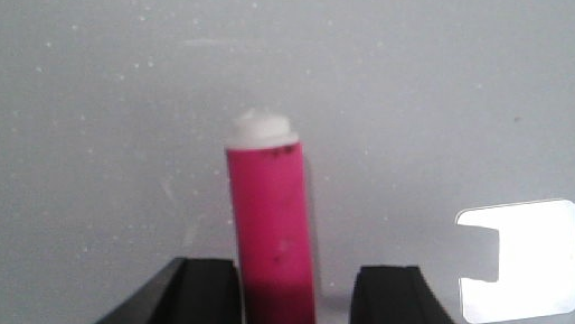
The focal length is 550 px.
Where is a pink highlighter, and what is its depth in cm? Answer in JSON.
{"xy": [263, 151], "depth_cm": 10.2}
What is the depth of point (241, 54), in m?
0.115
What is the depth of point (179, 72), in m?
0.115
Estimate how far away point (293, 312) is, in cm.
11.0
